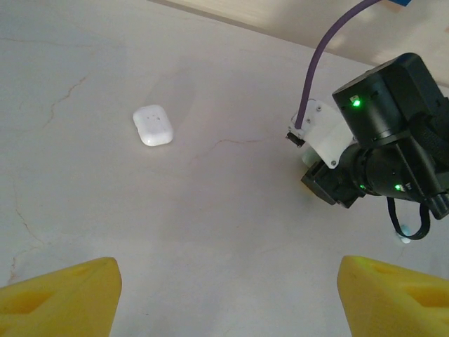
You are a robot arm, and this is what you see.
Does the width of the white charging case at (152, 126) fall short of 30 mm? Answer: No
Which way, right or left, should the white charging case at (152, 126) be shifted to be centred horizontally in the image? Answer: Right
